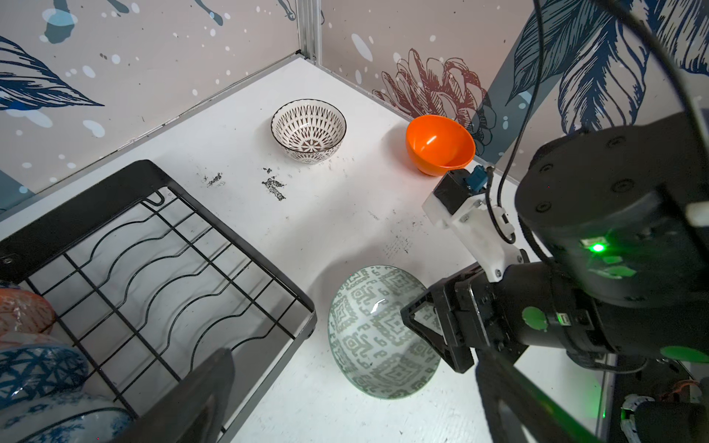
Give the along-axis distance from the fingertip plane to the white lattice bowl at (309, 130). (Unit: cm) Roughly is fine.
39 cm in the pointing direction.
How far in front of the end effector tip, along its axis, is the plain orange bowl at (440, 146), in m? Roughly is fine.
I'd say 0.38 m.
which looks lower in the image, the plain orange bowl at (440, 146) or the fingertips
In the image, the fingertips appear lower than the plain orange bowl at (440, 146).
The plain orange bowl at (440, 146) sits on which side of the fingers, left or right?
Easy: right.
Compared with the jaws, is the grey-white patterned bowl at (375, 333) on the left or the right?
Should be right.
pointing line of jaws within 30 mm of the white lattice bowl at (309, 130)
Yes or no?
no
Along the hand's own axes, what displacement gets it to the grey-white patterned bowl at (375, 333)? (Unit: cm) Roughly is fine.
Move 3 cm right, 16 cm down and 14 cm forward.
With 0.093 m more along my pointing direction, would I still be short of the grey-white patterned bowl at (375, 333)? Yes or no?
yes
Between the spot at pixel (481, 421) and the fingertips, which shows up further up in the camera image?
The fingertips are further up in the camera image.
